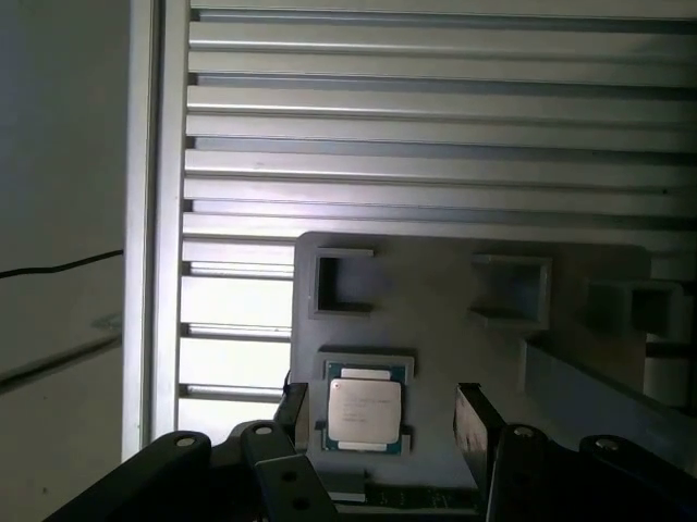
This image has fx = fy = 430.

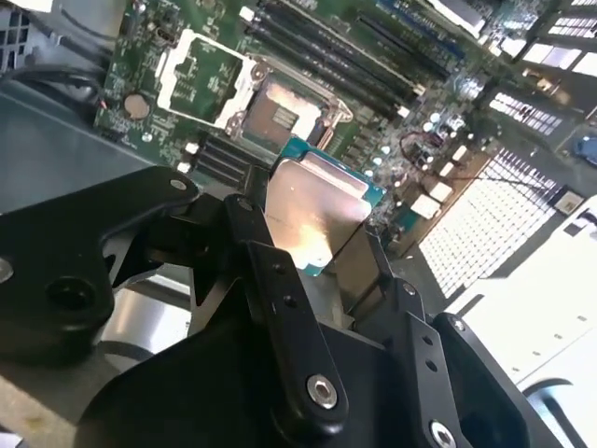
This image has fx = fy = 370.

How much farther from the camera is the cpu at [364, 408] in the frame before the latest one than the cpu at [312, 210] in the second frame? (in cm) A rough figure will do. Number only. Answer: 11
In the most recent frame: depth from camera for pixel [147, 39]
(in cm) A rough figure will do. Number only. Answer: 29
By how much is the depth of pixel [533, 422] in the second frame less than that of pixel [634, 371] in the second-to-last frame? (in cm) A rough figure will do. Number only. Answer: 18
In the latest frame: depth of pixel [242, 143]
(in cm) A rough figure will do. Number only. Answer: 33
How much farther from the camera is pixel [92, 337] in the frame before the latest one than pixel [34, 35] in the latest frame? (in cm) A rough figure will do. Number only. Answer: 84
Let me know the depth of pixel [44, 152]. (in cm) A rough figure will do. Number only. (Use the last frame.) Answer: 31
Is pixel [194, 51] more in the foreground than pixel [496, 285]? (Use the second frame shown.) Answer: no
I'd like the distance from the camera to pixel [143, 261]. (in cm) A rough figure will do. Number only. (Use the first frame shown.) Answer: 27
